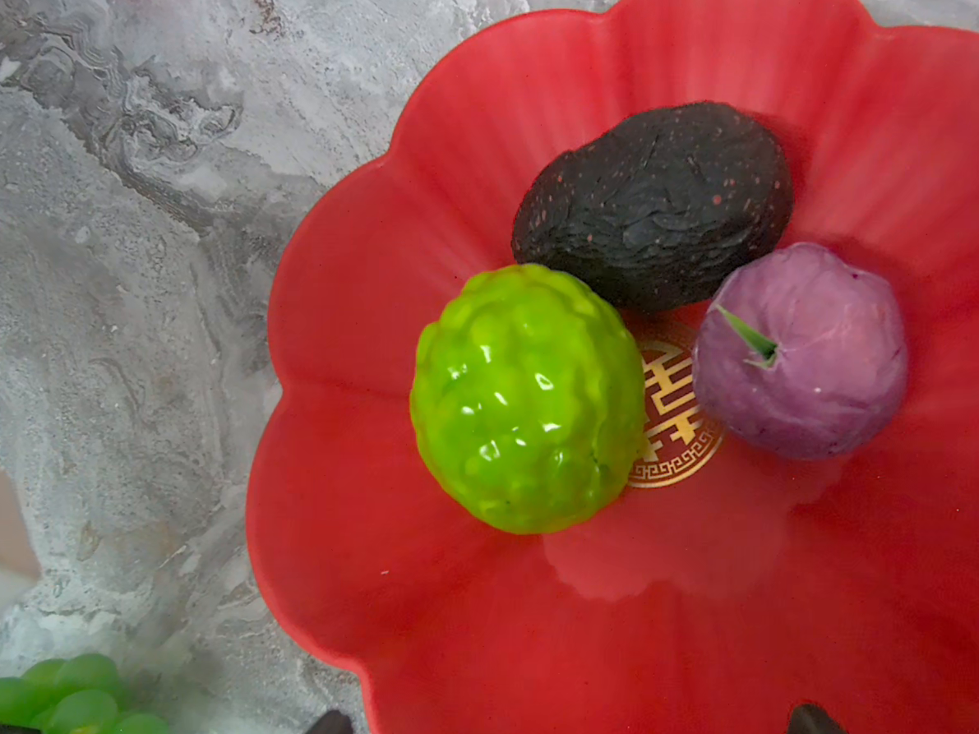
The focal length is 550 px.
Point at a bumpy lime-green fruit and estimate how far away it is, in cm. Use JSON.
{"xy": [528, 398], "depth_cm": 14.1}
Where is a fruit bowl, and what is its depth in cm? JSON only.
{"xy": [667, 710], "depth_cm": 15.3}
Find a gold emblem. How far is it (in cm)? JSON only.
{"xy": [671, 419], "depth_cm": 20.0}
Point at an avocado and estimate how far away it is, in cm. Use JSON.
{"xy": [656, 196], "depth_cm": 16.5}
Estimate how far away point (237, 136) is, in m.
0.302
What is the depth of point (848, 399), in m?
0.142
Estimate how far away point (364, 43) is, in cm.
29.6
